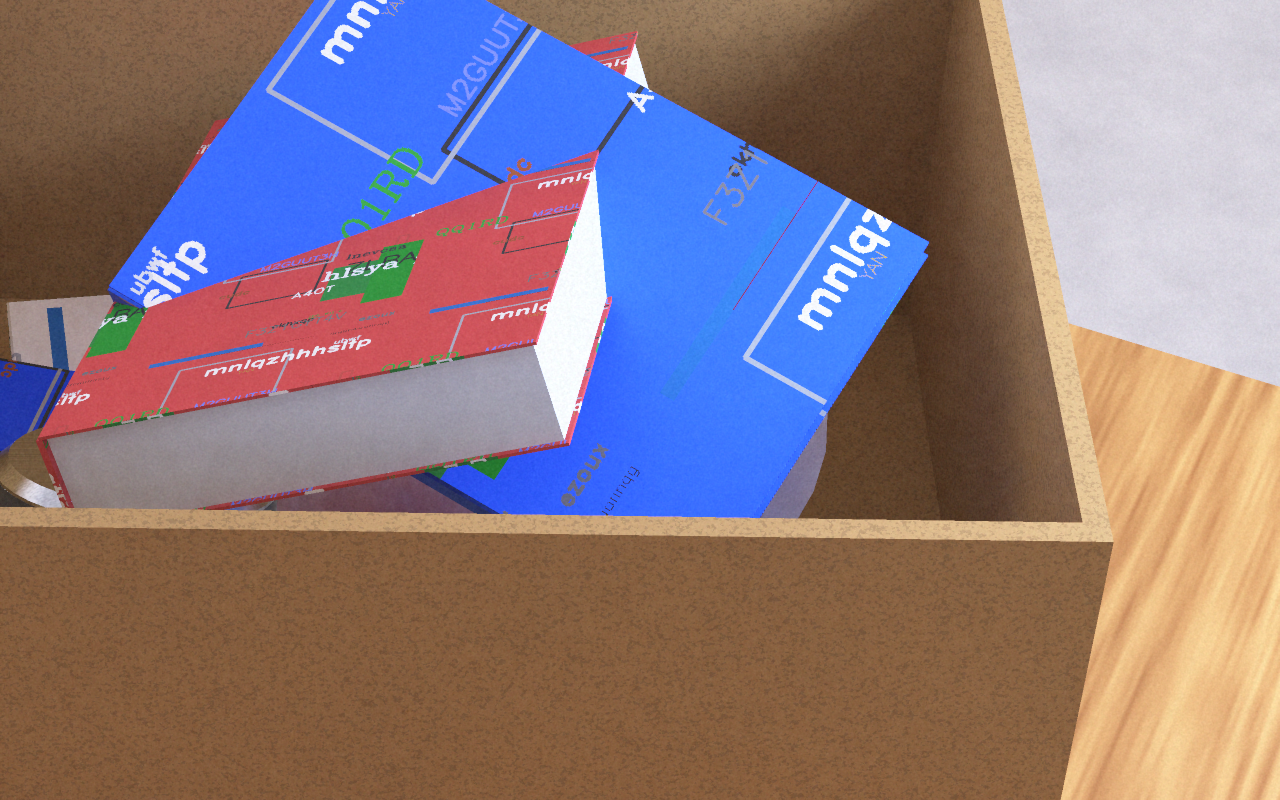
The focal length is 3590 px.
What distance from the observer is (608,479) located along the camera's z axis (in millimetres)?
1045

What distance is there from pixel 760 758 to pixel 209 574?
0.17 metres

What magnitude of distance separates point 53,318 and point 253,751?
257mm

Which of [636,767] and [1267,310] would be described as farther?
[1267,310]

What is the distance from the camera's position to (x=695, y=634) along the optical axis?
98.4 centimetres

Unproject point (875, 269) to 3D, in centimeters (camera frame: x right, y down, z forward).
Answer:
(7.0, -3.9, 106.5)

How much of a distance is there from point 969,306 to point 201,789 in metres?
0.31

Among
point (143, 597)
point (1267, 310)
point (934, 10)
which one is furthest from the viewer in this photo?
point (1267, 310)

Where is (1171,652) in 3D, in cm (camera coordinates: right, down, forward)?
(17.5, 8.3, 117.9)

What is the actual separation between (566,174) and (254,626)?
0.596 ft

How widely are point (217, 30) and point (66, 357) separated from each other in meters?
0.12

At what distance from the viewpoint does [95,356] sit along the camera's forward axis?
1.05 m

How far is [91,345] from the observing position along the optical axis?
3.468ft

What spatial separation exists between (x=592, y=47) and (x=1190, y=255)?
1.29 m

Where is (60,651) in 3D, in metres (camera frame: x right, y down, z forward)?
(-0.158, 0.069, 0.978)

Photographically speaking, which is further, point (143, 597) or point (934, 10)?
point (934, 10)

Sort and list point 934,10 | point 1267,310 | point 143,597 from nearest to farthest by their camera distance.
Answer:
point 143,597, point 934,10, point 1267,310

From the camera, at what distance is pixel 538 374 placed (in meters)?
0.98

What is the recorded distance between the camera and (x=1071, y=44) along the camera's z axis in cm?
256.3

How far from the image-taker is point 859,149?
1.25 metres

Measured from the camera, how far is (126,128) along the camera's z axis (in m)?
1.23

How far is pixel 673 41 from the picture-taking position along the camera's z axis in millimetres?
1211
